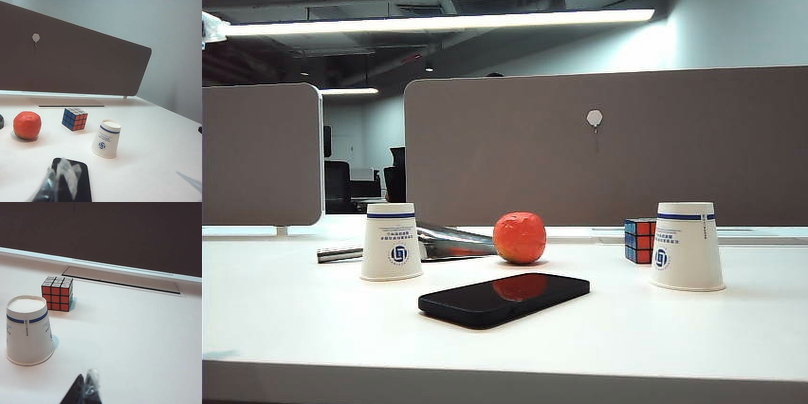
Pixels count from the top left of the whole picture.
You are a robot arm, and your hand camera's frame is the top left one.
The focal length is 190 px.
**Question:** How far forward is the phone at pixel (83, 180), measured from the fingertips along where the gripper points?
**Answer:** about 0.200 metres

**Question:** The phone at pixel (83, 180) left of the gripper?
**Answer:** no

